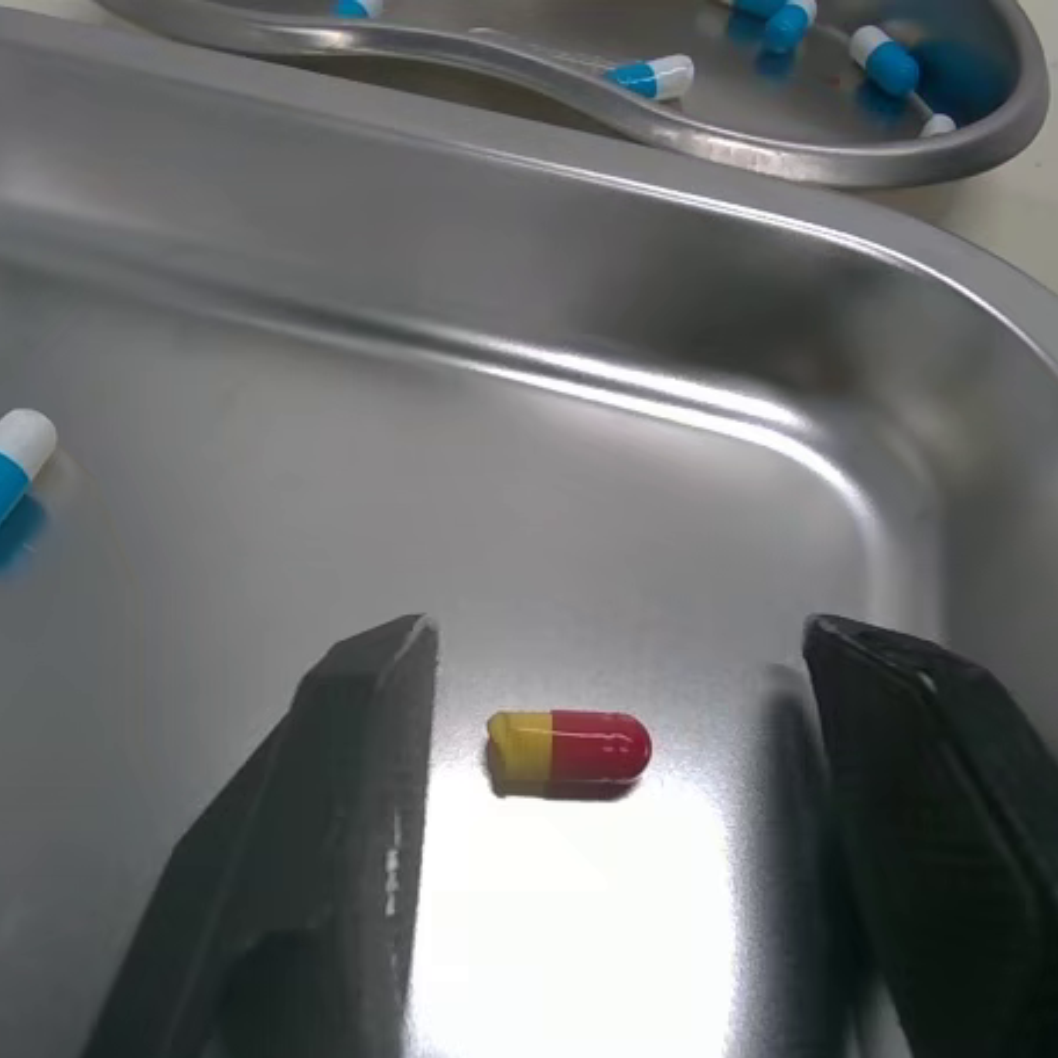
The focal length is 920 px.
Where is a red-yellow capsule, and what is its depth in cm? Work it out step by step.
Pixel: (567, 748)
Edge pixels: (493, 747), (650, 747)
Apparent size = 650 - 493 = 157 px
Real size: about 1.7 cm
Distance from the camera = focal length * real size / apparent size = 920 * 1.7 / 157 = 10.0 cm
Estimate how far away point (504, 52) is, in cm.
13.9
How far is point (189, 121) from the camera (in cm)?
12.8
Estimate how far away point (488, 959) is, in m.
0.09
